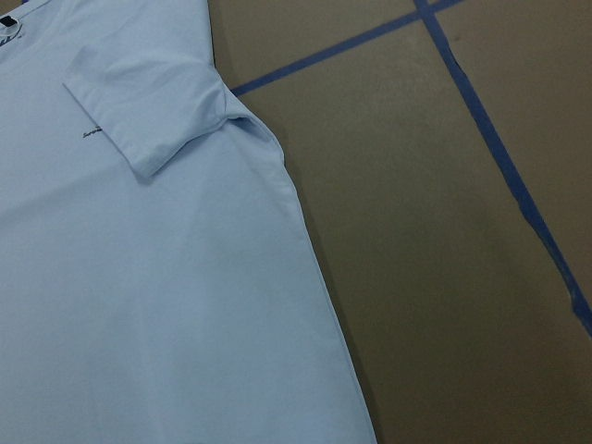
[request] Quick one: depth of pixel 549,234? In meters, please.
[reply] Somewhere near 0.274 m.
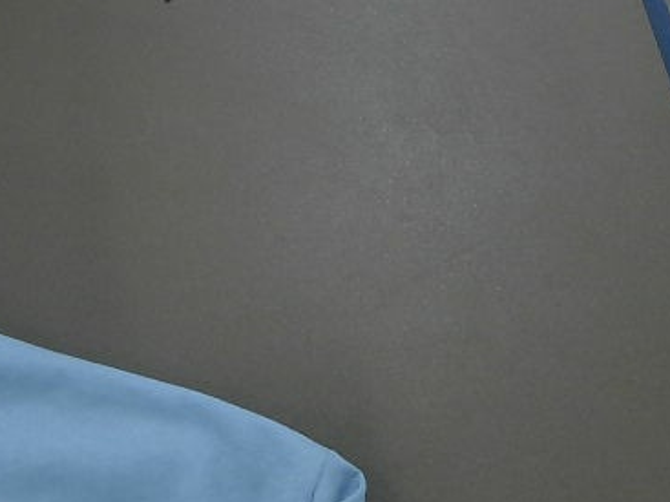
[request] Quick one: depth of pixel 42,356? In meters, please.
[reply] Somewhere near 0.303 m.
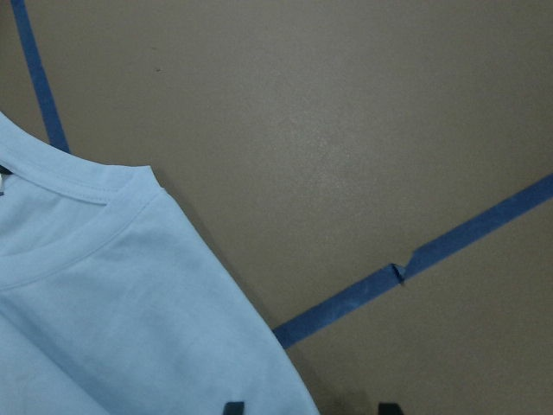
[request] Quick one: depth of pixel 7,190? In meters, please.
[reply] Somewhere near 0.233 m.
